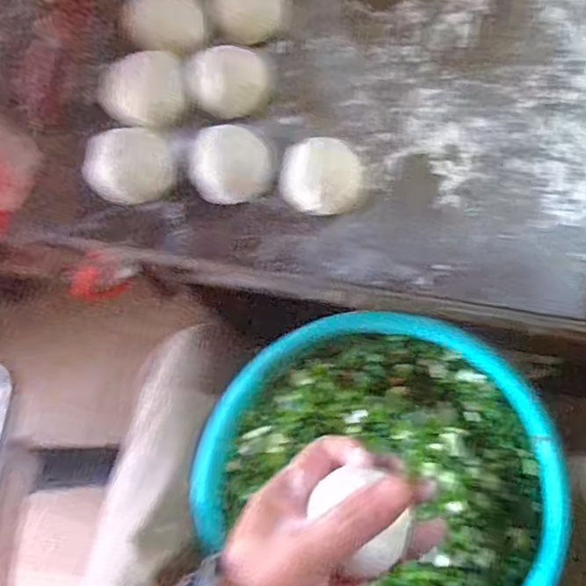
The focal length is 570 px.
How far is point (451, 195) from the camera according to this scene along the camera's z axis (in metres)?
0.38

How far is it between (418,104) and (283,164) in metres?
0.12

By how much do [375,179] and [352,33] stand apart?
0.416 feet

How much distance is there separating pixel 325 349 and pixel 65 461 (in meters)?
0.47

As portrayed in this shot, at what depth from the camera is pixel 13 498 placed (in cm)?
73.7

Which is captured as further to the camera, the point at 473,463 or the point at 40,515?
the point at 40,515

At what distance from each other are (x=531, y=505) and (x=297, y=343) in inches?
9.08

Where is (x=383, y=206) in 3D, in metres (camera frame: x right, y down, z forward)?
(0.065, -0.061, 0.385)

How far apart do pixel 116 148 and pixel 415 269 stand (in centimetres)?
20.8

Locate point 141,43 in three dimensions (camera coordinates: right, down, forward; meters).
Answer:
(-0.101, -0.175, 0.416)

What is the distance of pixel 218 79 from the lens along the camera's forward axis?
387 mm

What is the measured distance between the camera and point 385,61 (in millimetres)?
424

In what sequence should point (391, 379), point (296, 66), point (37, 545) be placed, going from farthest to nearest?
point (37, 545) > point (391, 379) > point (296, 66)

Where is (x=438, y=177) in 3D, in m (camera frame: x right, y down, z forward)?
(0.105, -0.083, 0.388)

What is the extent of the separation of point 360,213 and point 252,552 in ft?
0.71

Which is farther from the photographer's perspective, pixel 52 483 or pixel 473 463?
pixel 52 483

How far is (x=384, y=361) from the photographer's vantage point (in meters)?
0.49

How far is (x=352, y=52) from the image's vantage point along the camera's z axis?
42.6 cm

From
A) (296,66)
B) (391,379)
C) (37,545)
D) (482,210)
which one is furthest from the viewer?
(37,545)

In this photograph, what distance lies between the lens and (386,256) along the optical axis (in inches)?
14.93

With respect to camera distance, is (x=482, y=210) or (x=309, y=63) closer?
(x=482, y=210)

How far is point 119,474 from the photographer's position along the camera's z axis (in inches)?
20.91

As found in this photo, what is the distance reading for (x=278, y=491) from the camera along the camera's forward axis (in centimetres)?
29.7
